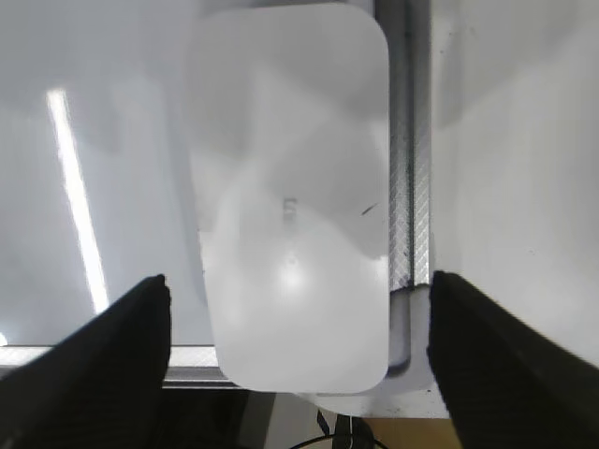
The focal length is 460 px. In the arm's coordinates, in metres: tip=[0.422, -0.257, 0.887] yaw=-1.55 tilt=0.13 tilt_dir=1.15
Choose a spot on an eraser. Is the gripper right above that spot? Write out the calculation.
Eraser: at (292, 196)
Where the gripper would land: (306, 250)
Gap right in the picture ≈ -0.005 m
Gap up in the picture ≈ 0.018 m
Picture right, in the arm's axes = (cos(yaw), sin(yaw)) = (cos(-1.55), sin(-1.55)) = (0.021, -1.000)
Picture up, in the arm's axes = (-sin(yaw), cos(yaw)) = (1.000, 0.021)
Move = gap right · picture right + gap up · picture up = -0.005 · (0.021, -1.000) + 0.018 · (1.000, 0.021) = (0.018, 0.005) m
New position = tip + move = (0.422, -0.257) + (0.018, 0.005) = (0.440, -0.252) m
Distance to move = √(0.018² + 0.005²) = 0.019 m
Lined up (within 0.02 m)? 0.019 < 0.02, so yes
